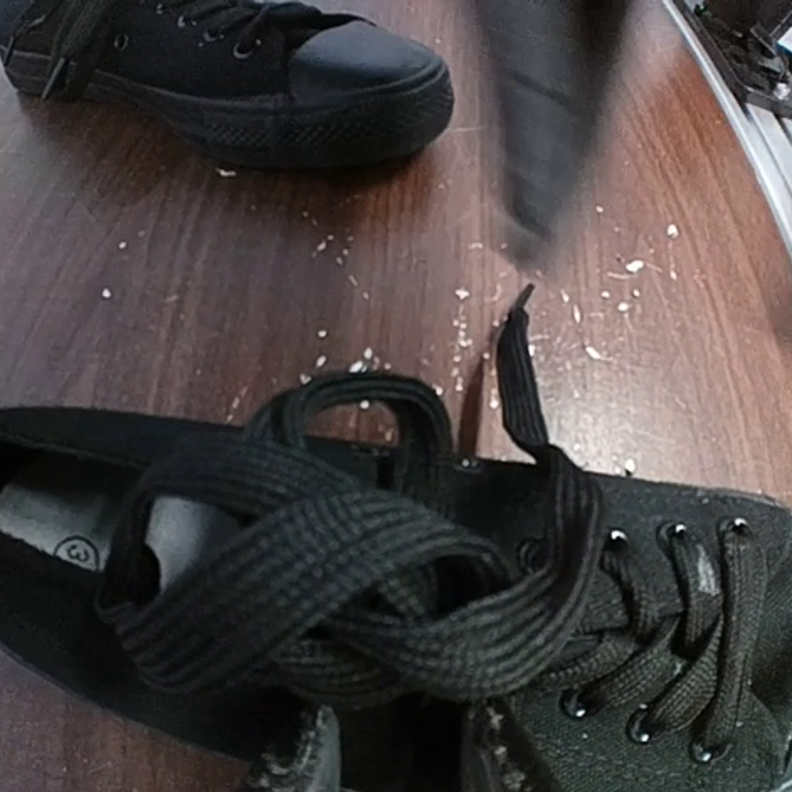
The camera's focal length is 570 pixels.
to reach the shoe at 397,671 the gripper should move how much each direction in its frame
0.1 centimetres to the left; 2.4 centimetres up; 1.0 centimetres back
